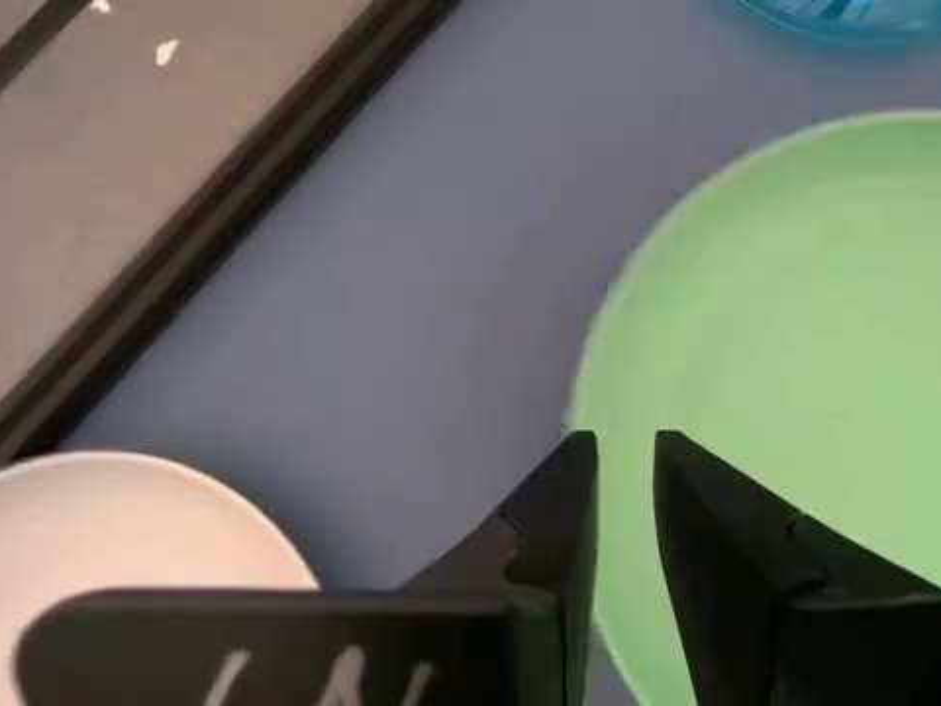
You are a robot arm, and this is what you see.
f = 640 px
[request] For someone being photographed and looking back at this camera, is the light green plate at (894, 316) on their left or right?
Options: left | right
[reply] left
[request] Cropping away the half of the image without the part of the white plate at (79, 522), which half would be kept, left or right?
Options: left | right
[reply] left
